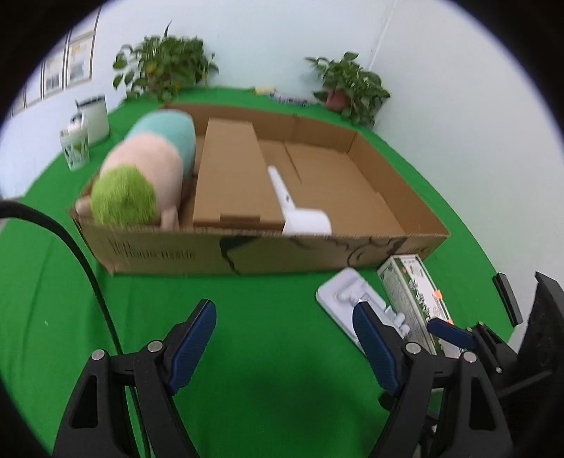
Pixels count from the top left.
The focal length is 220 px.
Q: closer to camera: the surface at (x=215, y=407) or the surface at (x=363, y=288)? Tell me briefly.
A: Closer: the surface at (x=215, y=407)
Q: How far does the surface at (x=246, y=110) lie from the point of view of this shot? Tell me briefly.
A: Around 38.2 centimeters.
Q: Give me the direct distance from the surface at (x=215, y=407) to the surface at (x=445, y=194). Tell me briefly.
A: Around 88.0 centimeters.
